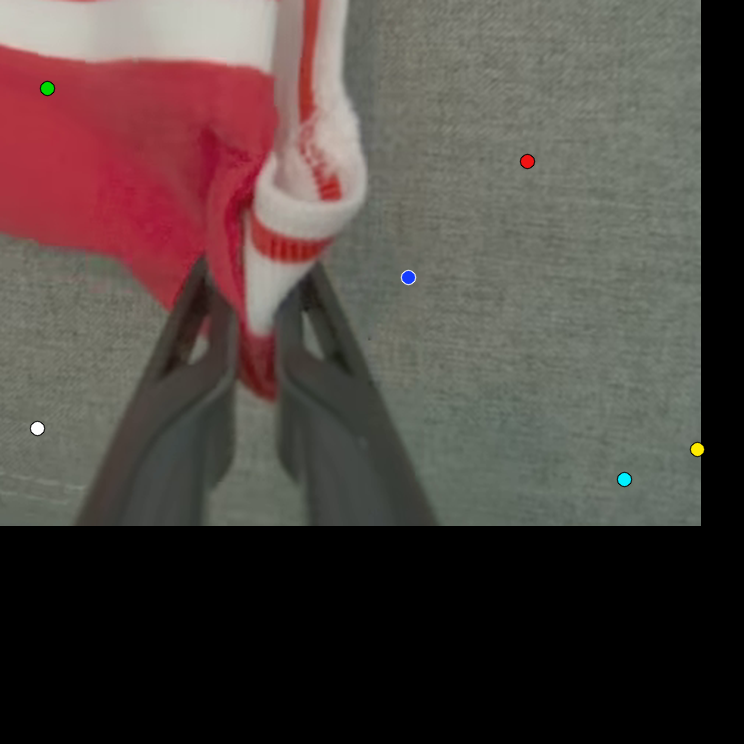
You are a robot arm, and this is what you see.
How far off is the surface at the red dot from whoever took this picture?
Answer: It's about 14.4 cm away.
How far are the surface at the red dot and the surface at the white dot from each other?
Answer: Around 11.5 cm.
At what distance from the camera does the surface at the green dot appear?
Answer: Depth: 12.6 cm.
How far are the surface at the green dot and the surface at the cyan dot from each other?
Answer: Around 13.0 cm, point to point.
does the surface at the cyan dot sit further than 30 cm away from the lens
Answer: no
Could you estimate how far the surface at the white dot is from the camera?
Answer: Looks like 15.1 cm.
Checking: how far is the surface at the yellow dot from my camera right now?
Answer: 14.8 cm from the camera.
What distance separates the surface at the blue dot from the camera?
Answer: The depth is 14.6 cm.
